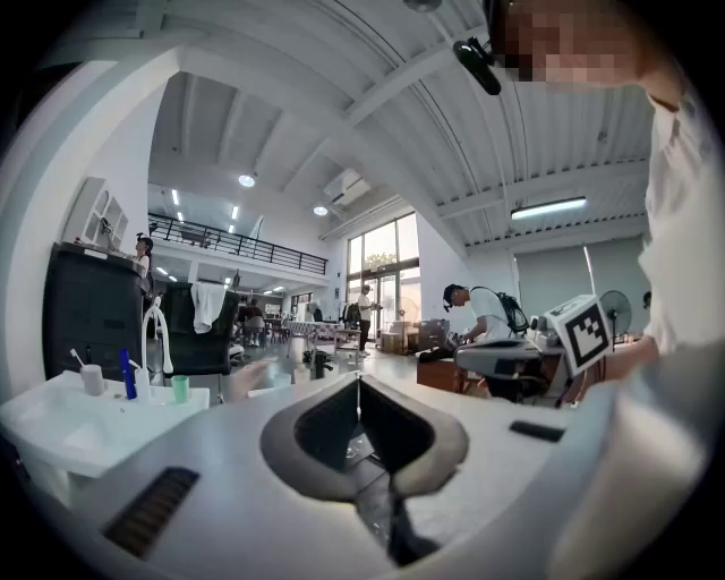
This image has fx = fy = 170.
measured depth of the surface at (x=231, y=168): 412 cm
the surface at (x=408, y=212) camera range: 522 cm
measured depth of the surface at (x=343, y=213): 629 cm
